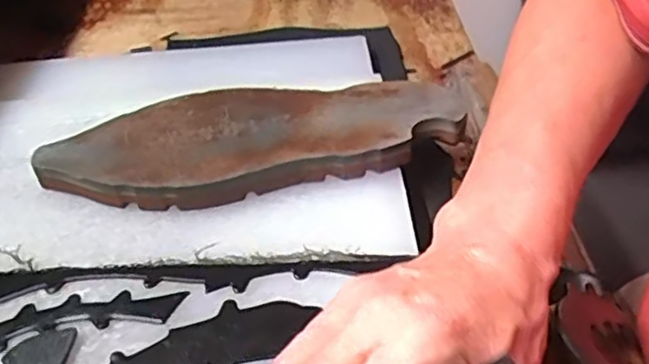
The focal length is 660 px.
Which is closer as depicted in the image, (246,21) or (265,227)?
(265,227)

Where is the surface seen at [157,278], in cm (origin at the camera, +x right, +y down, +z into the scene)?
(-9.8, 5.7, 38.9)

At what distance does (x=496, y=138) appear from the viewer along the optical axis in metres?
0.35

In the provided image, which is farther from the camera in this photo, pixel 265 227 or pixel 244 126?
pixel 244 126

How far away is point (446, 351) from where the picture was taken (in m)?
0.24

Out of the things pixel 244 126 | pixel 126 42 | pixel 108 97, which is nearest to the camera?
pixel 244 126

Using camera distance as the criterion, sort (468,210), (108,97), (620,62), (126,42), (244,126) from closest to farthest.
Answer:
1. (468,210)
2. (620,62)
3. (244,126)
4. (108,97)
5. (126,42)

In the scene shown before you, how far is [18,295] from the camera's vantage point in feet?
1.26

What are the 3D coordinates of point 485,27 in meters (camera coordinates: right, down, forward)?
(0.527, -0.507, 2.164)

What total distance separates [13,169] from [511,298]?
37.6cm

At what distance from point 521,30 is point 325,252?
0.17 m

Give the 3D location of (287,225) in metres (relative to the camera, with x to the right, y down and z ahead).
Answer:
(-0.023, 0.028, 0.419)

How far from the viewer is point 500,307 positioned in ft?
0.87

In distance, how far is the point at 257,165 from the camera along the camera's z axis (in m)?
0.43

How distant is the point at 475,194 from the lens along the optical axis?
0.32m

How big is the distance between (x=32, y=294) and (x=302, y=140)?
193 mm

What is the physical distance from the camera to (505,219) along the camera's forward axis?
0.31m

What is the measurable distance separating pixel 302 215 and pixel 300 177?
0.03m

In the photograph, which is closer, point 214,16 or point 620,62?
point 620,62

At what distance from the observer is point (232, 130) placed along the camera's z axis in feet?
1.52

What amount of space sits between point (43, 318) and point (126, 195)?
0.308ft

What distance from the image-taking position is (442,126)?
0.47 m

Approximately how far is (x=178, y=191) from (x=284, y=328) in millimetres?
126
